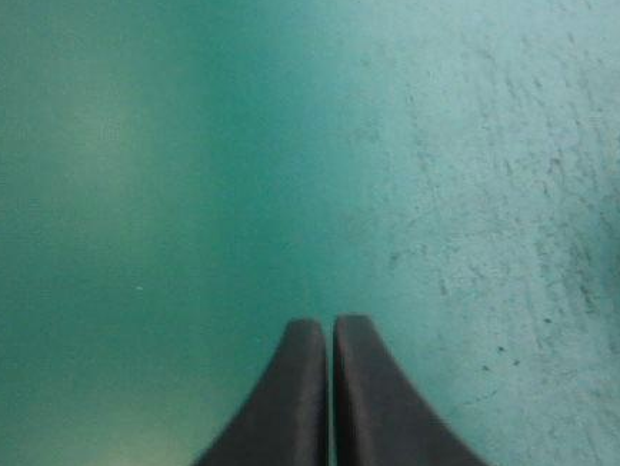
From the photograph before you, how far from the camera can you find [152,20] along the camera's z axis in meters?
0.508

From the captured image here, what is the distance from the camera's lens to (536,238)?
41.6 centimetres

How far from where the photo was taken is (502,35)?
1.495ft

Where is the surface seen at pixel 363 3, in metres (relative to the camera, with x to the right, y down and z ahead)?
(0.037, -0.160, 0.481)

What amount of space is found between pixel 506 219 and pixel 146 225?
0.747 feet

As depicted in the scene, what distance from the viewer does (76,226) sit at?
47.1 cm

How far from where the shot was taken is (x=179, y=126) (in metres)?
0.479

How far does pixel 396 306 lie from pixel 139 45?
0.865 feet

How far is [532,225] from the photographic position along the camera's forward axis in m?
0.419

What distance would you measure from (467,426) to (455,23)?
256mm

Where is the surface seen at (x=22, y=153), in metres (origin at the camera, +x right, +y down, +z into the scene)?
(-0.200, -0.056, 0.495)

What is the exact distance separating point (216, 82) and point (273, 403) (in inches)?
16.46

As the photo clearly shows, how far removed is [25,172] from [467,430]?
1.093ft

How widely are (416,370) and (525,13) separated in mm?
242

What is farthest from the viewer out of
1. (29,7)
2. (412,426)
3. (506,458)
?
(29,7)

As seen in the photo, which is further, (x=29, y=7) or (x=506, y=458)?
(x=29, y=7)

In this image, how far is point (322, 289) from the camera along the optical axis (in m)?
0.430

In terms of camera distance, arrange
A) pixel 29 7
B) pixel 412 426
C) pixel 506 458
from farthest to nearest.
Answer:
pixel 29 7 → pixel 506 458 → pixel 412 426

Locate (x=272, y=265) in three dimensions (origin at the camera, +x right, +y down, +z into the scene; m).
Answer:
(-0.023, 0.020, 0.440)

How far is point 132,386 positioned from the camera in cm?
43.5

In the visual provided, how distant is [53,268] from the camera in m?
0.466

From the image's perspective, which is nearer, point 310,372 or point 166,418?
point 310,372

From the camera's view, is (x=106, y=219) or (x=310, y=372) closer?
(x=310, y=372)
